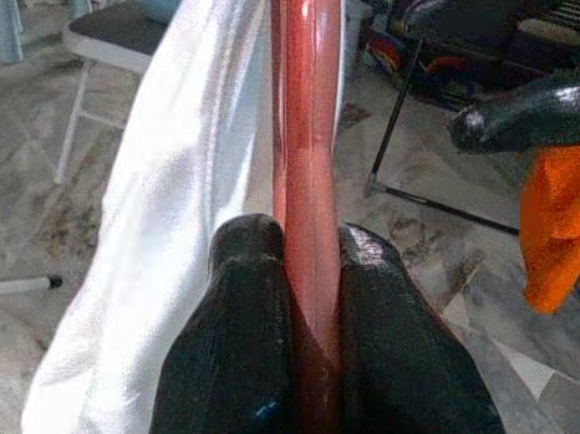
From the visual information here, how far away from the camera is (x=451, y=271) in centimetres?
129.0

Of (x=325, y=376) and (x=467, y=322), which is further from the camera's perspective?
(x=467, y=322)

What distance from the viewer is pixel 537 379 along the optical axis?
1.094 m

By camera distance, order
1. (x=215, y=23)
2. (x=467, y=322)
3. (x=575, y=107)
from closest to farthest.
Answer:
(x=215, y=23), (x=575, y=107), (x=467, y=322)

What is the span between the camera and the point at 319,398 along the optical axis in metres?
0.067

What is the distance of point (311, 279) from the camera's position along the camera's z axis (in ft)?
0.240

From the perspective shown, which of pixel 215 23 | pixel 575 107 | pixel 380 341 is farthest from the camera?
pixel 575 107

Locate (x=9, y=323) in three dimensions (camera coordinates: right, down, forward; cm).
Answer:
(-51.0, 19.4, 89.3)

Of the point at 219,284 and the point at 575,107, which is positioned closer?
the point at 219,284

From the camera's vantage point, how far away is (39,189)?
114.7 cm

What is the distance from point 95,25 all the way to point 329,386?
110.7 centimetres

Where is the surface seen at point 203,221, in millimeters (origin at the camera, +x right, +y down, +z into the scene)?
(-20, 1, 116)

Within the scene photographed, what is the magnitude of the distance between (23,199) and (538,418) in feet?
3.863

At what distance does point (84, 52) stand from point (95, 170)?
1.119ft

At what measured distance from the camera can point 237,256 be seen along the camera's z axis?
0.257 feet

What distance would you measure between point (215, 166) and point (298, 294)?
0.053 metres

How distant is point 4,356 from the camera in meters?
0.851

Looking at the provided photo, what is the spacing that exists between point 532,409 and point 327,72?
3.723 ft

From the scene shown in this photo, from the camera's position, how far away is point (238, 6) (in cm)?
10.7

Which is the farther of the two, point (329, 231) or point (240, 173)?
point (240, 173)

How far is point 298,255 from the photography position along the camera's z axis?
0.076 metres

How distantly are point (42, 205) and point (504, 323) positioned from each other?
1090 millimetres

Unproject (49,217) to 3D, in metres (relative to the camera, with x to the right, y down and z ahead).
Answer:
(-0.533, 0.000, 1.093)
